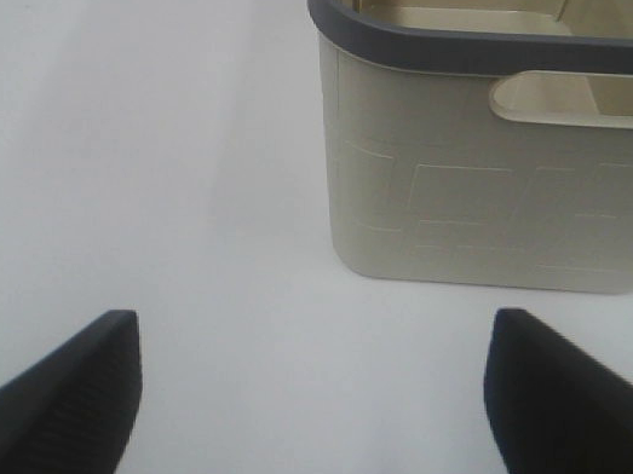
Is it the beige basket seen at (471, 204) or point (406, 81) that's closer to the camera? Tell me briefly.

Point (406, 81), by the look of it.

Is it point (59, 9) or point (481, 360) that's closer to the camera? Tell me briefly.

Point (481, 360), by the look of it.

Is it point (478, 93) or point (454, 270) that's closer to the camera? Tell me briefly.

Point (478, 93), by the look of it.

Looking at this photo, what's the depth of point (47, 233)? Answer in a sentence.

I'd say 42.8 cm.

Is point (228, 217) nearer than 100 cm to the camera or not? True or false?

true

I want to know how far point (47, 233) is from the beige basket seen at (471, 204). Answer in a sentence.

It's about 29.1 cm.

